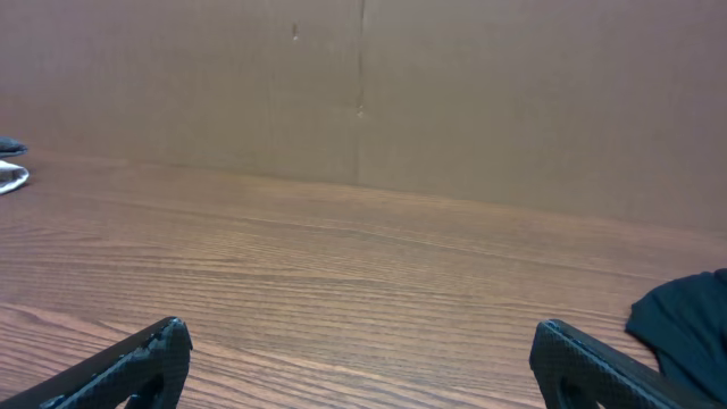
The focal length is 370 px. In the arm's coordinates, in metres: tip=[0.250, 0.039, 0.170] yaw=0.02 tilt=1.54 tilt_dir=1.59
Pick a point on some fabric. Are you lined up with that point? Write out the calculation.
Fabric: pixel (677, 322)
Where the gripper would land if lowered straight down: below the picture
Gap right in the picture ~ 0.326 m
Gap up in the picture ~ 0.205 m
Picture right, in the arm's axes = (cos(yaw), sin(yaw)) = (cos(0.02), sin(0.02)) = (1.000, 0.020)
Picture up, in the arm's axes = (-sin(yaw), cos(yaw)) = (-0.020, 1.000)
Move = gap right * picture right + gap up * picture up = 0.326 * (1.000, 0.020) + 0.205 * (-0.020, 1.000) = (0.322, 0.212) m
New position = tip + move = (0.250, 0.039) + (0.322, 0.212) = (0.572, 0.251) m
Distance to move = sqrt(0.322**2 + 0.212**2) = 0.386 m
Lined up (within 0.02 m)? 0.386 >= 0.02, so no
